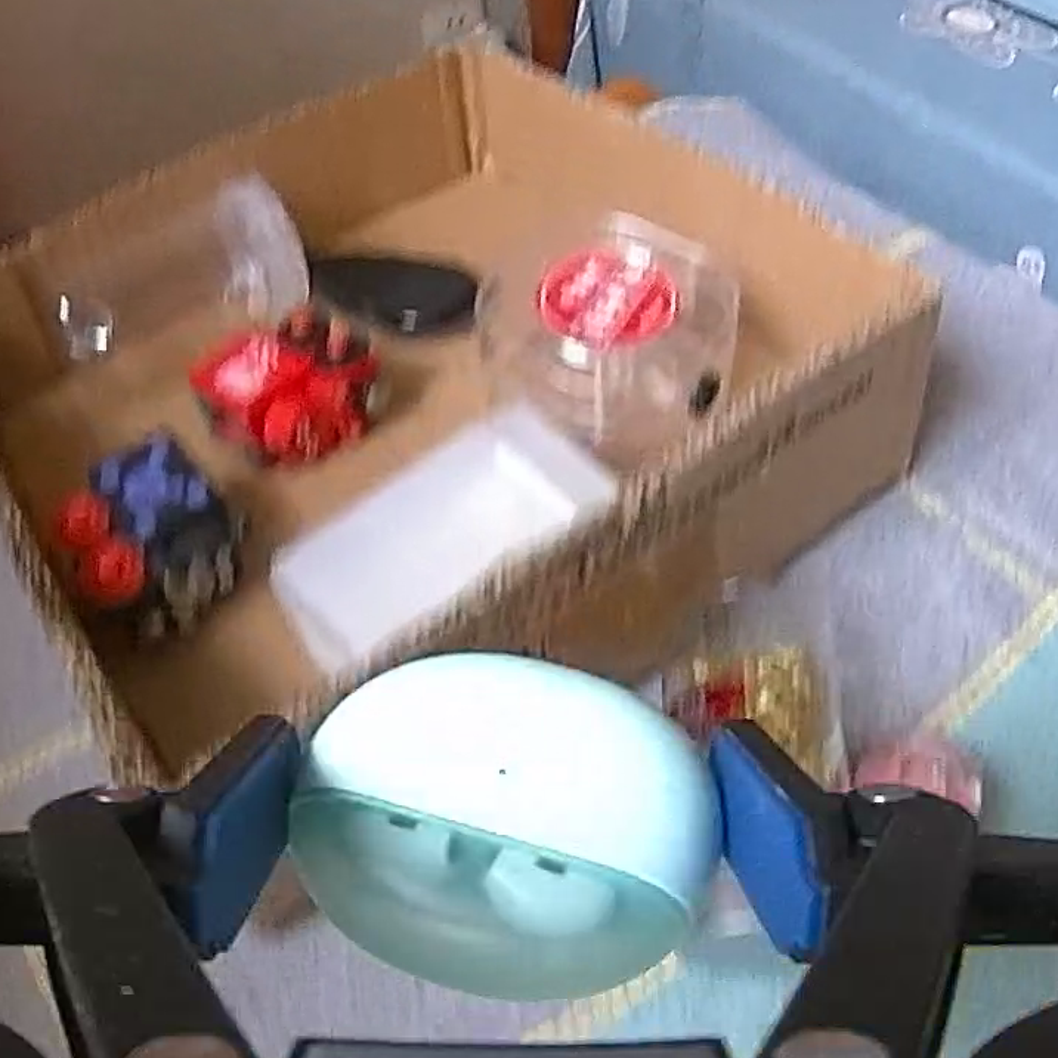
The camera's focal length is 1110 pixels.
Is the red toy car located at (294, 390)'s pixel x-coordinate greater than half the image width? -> No.
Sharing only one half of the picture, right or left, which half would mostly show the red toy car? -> Left.
